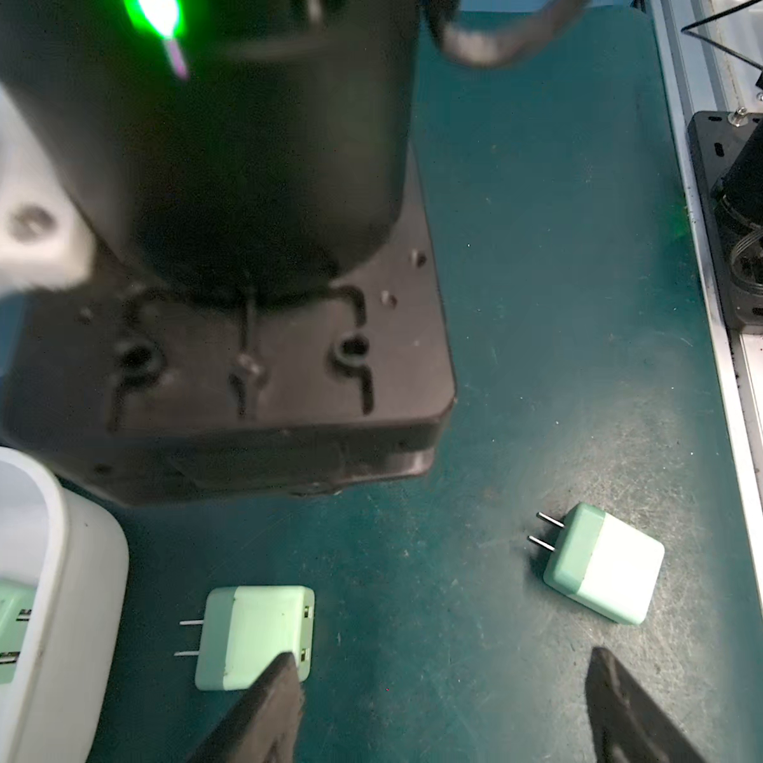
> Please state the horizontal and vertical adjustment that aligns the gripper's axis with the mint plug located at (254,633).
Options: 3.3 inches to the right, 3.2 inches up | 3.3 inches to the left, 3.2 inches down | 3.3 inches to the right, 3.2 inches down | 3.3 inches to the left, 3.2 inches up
3.3 inches to the left, 3.2 inches down
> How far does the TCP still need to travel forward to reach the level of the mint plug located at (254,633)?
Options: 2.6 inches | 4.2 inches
2.6 inches
